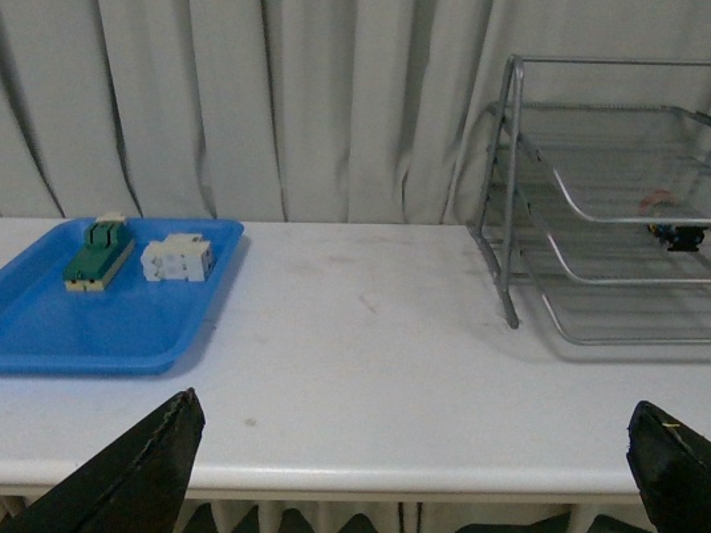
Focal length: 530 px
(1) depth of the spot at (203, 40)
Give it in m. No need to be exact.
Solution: about 0.67 metres
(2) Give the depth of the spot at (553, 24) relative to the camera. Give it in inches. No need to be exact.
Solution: about 26 inches
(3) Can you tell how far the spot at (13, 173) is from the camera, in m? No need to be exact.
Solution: about 0.77 metres
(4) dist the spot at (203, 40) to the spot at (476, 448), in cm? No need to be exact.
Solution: about 57 centimetres
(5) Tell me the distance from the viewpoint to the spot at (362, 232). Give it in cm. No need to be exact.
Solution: about 80 centimetres
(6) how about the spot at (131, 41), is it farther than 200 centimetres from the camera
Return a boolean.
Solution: false
